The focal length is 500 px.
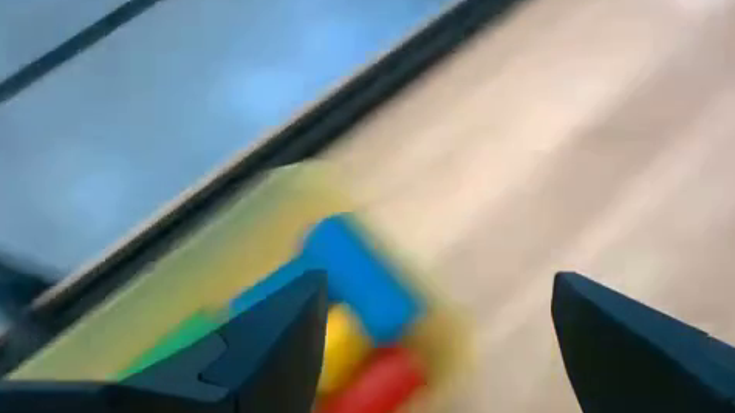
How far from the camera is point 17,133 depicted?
1.255 m

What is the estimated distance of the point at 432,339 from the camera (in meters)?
0.261

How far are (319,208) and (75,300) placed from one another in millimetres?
139

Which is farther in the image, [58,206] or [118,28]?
[118,28]

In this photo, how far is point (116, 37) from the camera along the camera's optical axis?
1349 mm

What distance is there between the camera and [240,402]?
61 mm

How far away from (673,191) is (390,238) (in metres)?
0.167

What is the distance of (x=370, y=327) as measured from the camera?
211mm

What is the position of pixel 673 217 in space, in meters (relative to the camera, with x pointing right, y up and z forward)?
(0.175, -0.006, 0.279)

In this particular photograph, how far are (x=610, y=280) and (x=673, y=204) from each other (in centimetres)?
6.2

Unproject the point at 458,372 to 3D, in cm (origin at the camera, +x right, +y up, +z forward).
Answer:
(4.7, -8.5, 25.4)

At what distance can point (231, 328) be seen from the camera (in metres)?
0.077

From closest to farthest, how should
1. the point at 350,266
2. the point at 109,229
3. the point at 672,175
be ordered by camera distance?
the point at 350,266
the point at 672,175
the point at 109,229

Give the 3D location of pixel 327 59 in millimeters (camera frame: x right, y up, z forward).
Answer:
(-98, 363, 1244)

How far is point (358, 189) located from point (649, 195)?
0.169 m

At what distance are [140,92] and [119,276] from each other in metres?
1.134

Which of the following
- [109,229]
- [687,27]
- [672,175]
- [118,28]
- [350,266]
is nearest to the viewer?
[350,266]

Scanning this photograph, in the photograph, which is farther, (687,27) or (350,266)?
(687,27)

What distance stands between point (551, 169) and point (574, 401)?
0.130 metres

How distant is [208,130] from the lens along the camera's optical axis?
1210 millimetres

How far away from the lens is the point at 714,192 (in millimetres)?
283

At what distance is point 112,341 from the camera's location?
262mm
